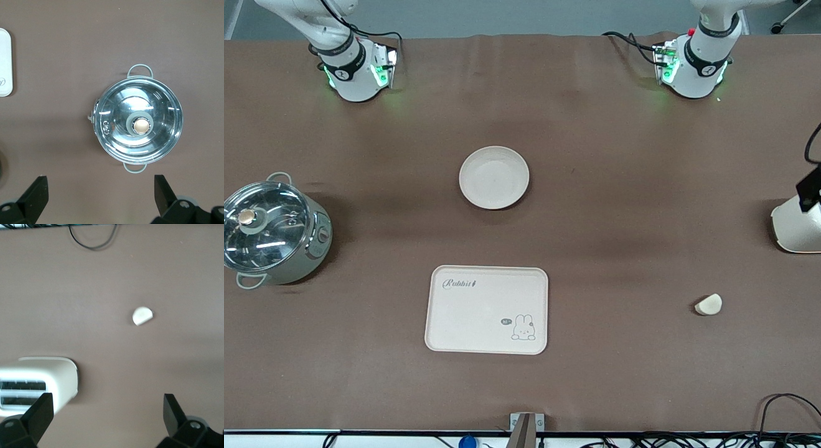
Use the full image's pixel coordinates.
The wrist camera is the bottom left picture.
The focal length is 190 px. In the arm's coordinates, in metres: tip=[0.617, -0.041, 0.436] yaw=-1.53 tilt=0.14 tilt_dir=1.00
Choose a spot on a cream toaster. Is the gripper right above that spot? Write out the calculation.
Cream toaster: at (31, 385)
Where the gripper would land: (133, 352)
Gap right in the picture ~ -0.266 m
Gap up in the picture ~ -0.075 m
Picture right, in the arm's axes = (cos(yaw), sin(yaw)) = (cos(-1.53), sin(-1.53)) = (0.041, -0.999)
Picture up, in the arm's axes = (-sin(yaw), cos(yaw)) = (0.999, 0.041)
Move = gap right * picture right + gap up * picture up = -0.266 * (0.041, -0.999) + (-0.075) * (0.999, 0.041) = (-0.086, 0.263) m
Target = tip + move = (0.617, -0.041) + (-0.086, 0.263) = (0.531, 0.222) m
Distance to move = sqrt((-0.086)**2 + 0.263**2) = 0.277 m
Lined up (within 0.02 m)? 0.277 >= 0.02, so no
